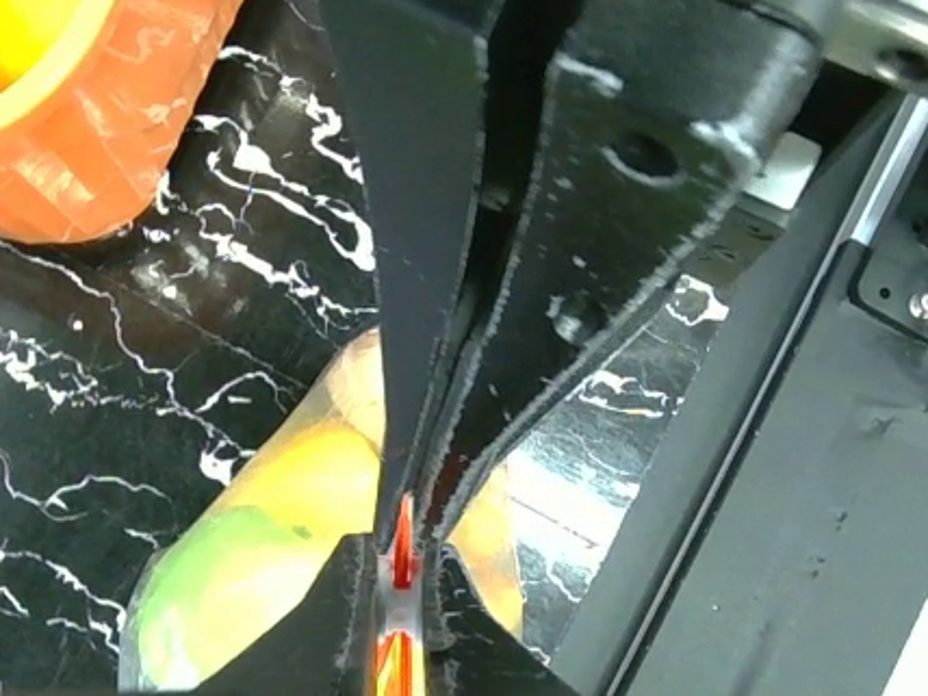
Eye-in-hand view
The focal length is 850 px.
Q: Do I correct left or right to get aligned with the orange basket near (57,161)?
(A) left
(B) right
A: A
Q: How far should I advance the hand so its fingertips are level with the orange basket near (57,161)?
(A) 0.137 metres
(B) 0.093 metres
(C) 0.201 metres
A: C
